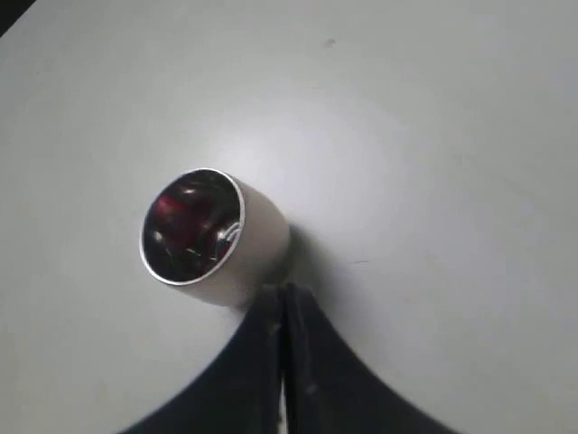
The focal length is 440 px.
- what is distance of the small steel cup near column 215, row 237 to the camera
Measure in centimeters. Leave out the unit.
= 29.0
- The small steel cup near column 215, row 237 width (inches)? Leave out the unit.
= 3.2
